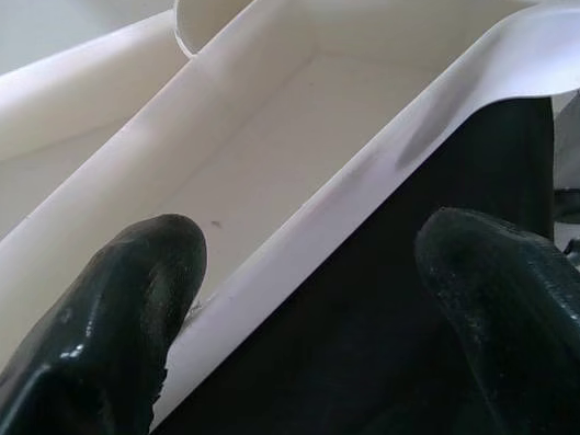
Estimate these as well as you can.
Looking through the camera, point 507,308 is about 70 mm away.
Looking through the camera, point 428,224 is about 98 mm away.
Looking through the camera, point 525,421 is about 66 mm away.
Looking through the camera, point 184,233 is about 90 mm away.
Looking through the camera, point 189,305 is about 96 mm away.
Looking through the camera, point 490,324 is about 74 mm away.
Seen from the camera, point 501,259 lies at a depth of 72 mm.
